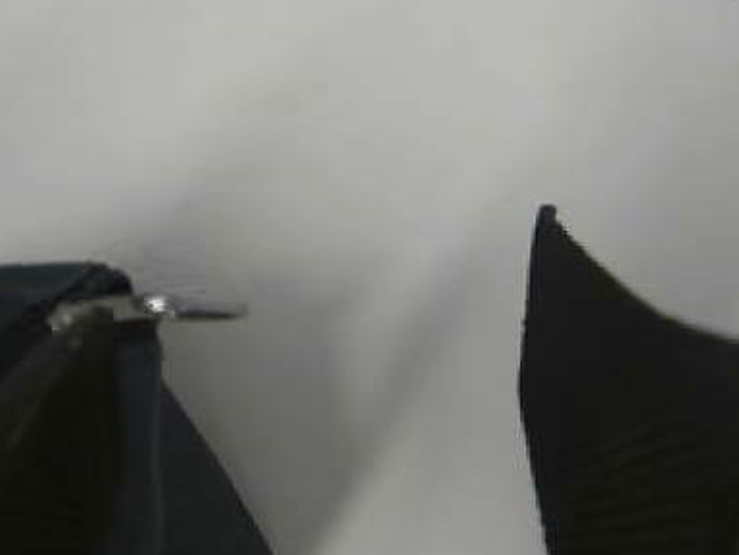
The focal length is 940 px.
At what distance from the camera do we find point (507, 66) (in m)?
0.350

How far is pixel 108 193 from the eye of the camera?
0.353m

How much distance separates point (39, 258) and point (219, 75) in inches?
3.86

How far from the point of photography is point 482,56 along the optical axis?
13.89 inches

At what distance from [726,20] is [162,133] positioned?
0.710 feet

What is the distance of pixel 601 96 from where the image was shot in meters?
0.341

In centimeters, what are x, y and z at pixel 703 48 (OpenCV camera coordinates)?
(12.2, -8.4, 34.3)

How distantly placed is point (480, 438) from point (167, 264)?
0.411 ft

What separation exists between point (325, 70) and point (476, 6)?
0.212 feet

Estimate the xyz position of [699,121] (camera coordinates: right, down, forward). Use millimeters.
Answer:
(116, -55, 333)

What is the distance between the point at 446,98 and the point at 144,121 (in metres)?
0.118

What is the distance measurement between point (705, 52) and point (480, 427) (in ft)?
0.525

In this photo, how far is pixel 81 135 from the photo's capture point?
0.364m

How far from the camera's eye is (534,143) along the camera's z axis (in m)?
0.337

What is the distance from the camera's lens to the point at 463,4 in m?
0.363

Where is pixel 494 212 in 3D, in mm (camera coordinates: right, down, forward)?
(43, -23, 328)

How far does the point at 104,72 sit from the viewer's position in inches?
14.72

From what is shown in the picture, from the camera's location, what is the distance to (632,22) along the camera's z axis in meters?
0.351
